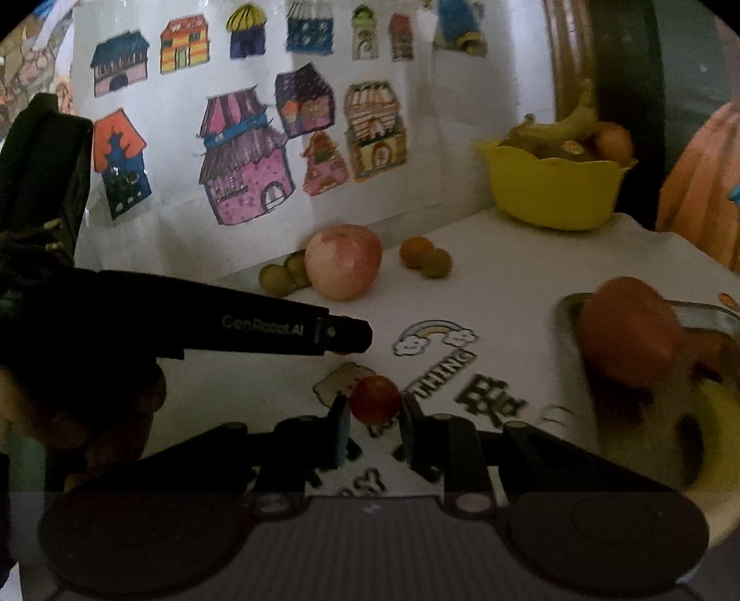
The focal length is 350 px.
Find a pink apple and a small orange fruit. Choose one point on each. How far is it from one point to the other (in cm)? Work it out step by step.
Pink apple: at (342, 255), depth ≈ 26.1 cm
Small orange fruit: at (415, 247), depth ≈ 31.9 cm
Difference in the image plane ≈ 6.6 cm
Depth difference = 31.9 - 26.1 = 5.8 cm
Distance = sqrt(difference in the image plane^2 + depth difference^2) = sqrt(6.6^2 + 5.8^2) = 8.8 cm
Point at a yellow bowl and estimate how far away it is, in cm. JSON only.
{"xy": [548, 193], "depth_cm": 32.9}
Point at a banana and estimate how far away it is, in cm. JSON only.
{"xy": [579, 126], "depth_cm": 29.4}
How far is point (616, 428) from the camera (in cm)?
14.7
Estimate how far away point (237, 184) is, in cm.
25.0
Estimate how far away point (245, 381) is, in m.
0.22
